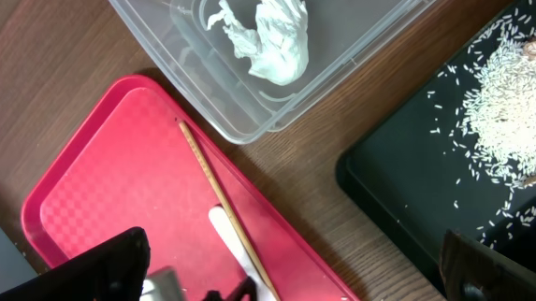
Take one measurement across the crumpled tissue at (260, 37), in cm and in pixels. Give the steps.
Physical size ≈ 8.2 cm
Edges: (239, 58), (301, 0)
Apparent size = sqrt((301 - 239)^2 + (58 - 0)^2) = 85 px
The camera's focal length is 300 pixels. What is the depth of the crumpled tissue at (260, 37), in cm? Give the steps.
Depth = focal length * physical size / apparent size = 300 * 8.2 / 85 = 28.9 cm
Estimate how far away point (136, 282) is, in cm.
8.8
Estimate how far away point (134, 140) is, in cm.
37.0
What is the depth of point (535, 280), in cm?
6.3
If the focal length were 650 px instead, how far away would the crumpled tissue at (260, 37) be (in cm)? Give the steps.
Depth = focal length * physical size / apparent size = 650 * 8.2 / 85 = 62.7 cm
